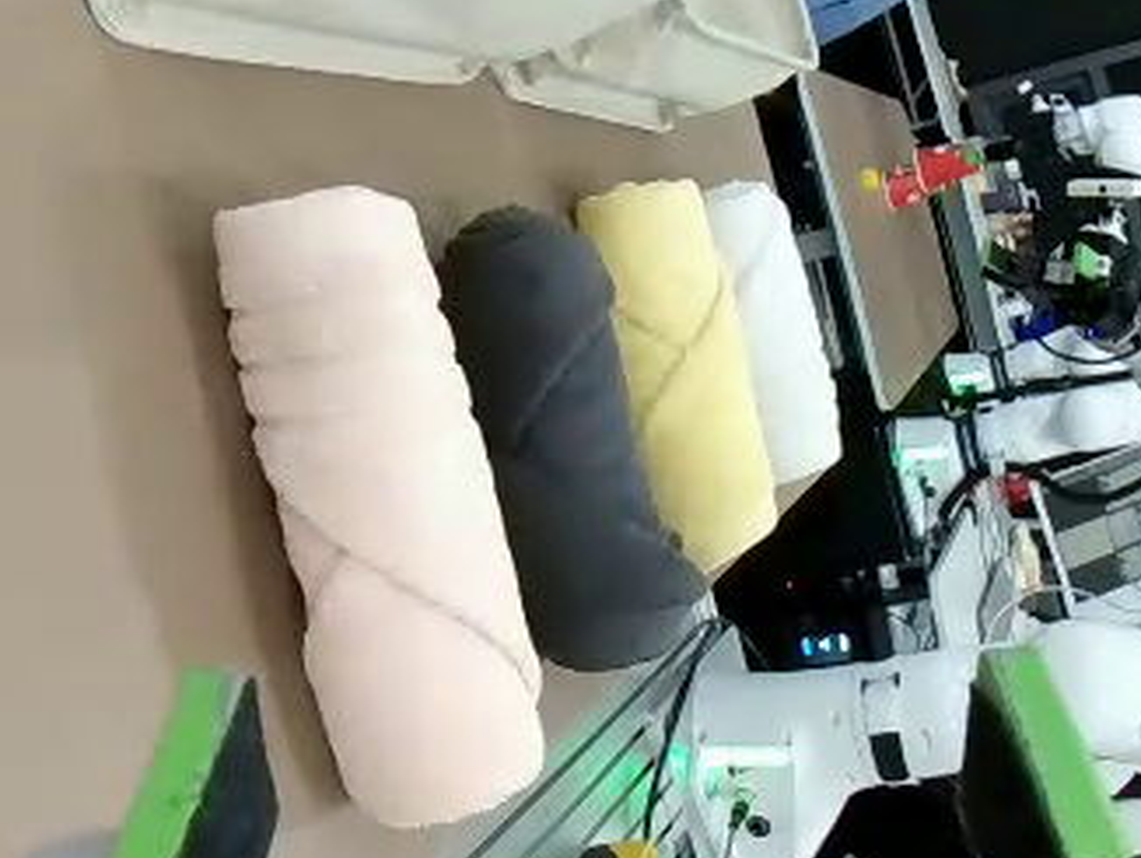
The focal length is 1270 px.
How big is the pink towel at (358, 397) along its longest side in mm? Use a full sentence.

Physically, the pink towel at (358, 397) is about 212mm in length.

how wide would u say the pink towel at (358, 397) is
Report lengths in mm. Use a full sentence.

The pink towel at (358, 397) is approximately 70mm in width.

How far from the dark grey towel at (607, 579) is the pink towel at (358, 397) in mm? Use a full sentence.

As the crow flies, the pink towel at (358, 397) to the dark grey towel at (607, 579) is 180mm.

